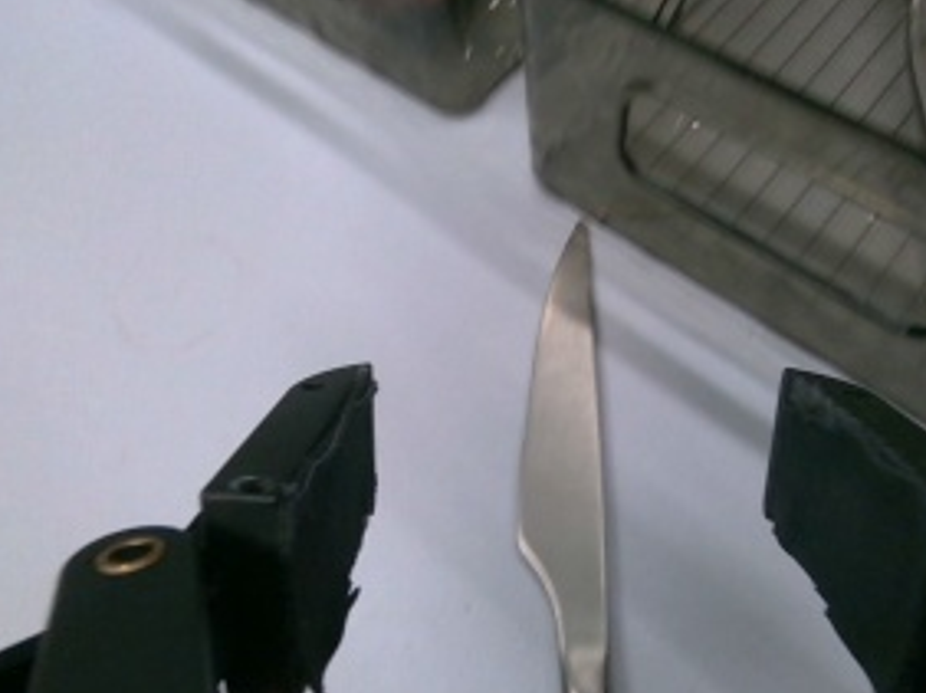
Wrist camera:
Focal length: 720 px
the blade - width: 2 cm
the blade span: 10 cm
estimated depth of the blade: 18 cm
